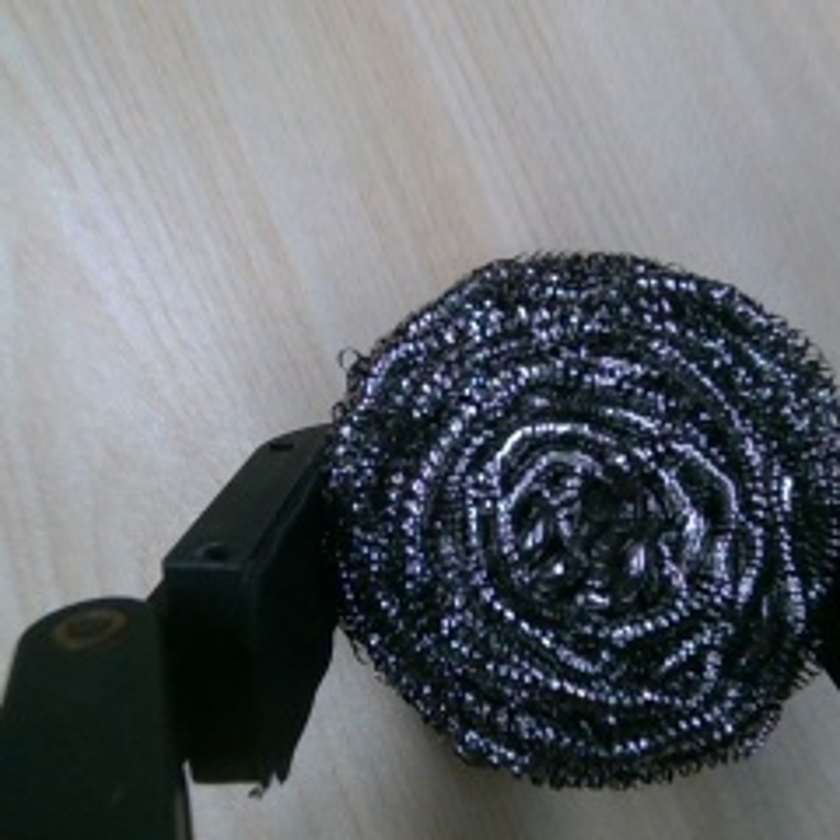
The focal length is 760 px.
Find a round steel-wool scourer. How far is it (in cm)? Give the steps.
Location: (589, 463)
Opposite edges: (588, 257), (588, 785)
Size in the image = 785 - 257 = 528 px
Real size ≈ 4.7 cm
Distance = focal length * real size / size in the image = 760 * 4.7 / 528 = 6.8 cm
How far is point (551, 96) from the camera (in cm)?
12.3
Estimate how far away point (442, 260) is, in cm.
12.0
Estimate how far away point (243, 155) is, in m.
0.122
